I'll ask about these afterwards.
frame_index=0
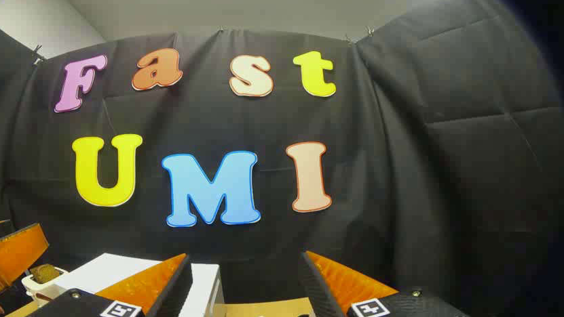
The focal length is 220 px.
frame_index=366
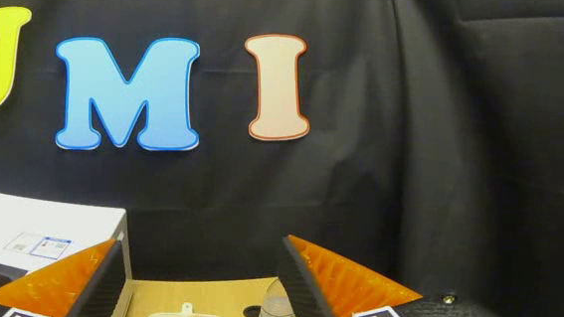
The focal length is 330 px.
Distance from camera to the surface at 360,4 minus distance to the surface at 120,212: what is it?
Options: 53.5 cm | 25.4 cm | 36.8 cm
25.4 cm

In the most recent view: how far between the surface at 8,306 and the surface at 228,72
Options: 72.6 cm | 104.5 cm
72.6 cm

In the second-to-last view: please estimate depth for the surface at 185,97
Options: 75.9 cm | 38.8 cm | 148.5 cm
75.9 cm

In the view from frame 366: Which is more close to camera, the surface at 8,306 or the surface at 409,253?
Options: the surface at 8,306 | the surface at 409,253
the surface at 8,306

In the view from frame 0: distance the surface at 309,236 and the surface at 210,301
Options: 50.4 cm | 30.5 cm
50.4 cm

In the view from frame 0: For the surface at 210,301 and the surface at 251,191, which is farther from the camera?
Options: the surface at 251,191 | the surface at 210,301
the surface at 251,191

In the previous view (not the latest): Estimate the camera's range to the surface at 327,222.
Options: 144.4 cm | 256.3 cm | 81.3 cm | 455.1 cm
81.3 cm

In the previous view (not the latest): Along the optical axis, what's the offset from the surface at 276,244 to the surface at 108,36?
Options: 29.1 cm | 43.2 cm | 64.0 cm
64.0 cm

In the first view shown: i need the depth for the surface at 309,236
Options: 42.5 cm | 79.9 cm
79.9 cm

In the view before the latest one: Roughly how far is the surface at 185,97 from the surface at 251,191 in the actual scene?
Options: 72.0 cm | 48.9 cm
48.9 cm

